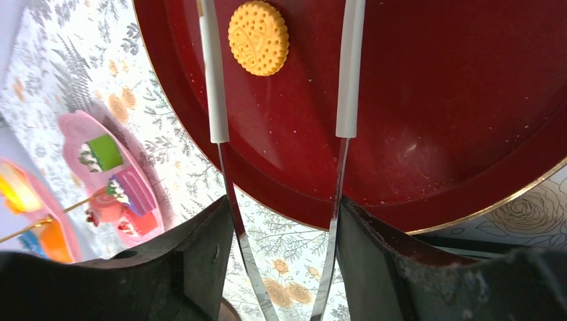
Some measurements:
Q: If the round yellow biscuit stays put, does the pink three-tier scalloped stand at (x=81, y=128) need a nudge closer to the camera or farther from the camera to meet it?
1. farther
2. closer
A: 2. closer
Q: How should the gripper move sideways to get away from the pink three-tier scalloped stand at (x=81, y=128): to the left or to the right?
1. left
2. right
A: 2. right
Q: As the frame is displayed, does the round yellow biscuit sit down or up from the pink three-tier scalloped stand at (x=81, y=128)?
1. down
2. up
A: 2. up
Q: is the round yellow biscuit on the left or right of the robot's hand in this shot?
1. left
2. right
A: 1. left
